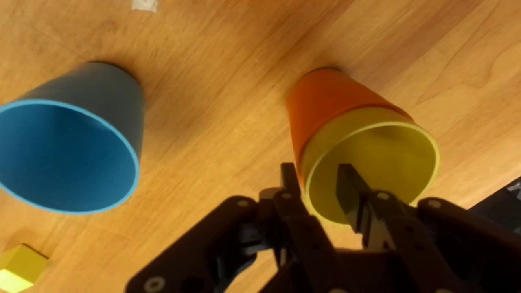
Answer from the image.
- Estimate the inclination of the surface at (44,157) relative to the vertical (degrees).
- approximately 4 degrees
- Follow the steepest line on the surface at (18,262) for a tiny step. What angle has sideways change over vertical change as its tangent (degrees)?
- approximately 6 degrees
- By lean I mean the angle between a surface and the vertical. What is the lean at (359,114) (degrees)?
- approximately 4 degrees
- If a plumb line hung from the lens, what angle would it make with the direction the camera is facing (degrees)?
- approximately 36 degrees
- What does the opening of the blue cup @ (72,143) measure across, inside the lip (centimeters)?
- approximately 7.2 centimetres
